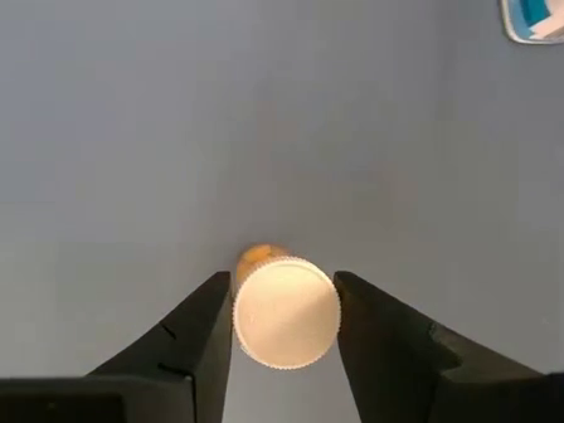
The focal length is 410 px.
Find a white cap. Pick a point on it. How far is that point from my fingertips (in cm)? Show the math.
Where the fingertips would meet: pixel (294, 293), depth: about 10.9 cm
White cap: pixel (286, 301), depth: about 9.5 cm
Ahead = object depth - fingertip depth = 9.5 - 10.9 = -1.4 cm
Right of the fingertips: about -0.3 cm
Down from the fingertips: about -0.1 cm
Straight-line distance = sqrt(ahead^2 + right^2 + down^2) = sqrt((-1.4)^2 + (-0.3)^2 + (-0.1)^2) = 1.4 cm
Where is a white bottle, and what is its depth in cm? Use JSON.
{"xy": [543, 20], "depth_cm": 14.2}
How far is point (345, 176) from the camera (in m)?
0.160
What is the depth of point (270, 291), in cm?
9.4
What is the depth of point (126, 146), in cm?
15.5
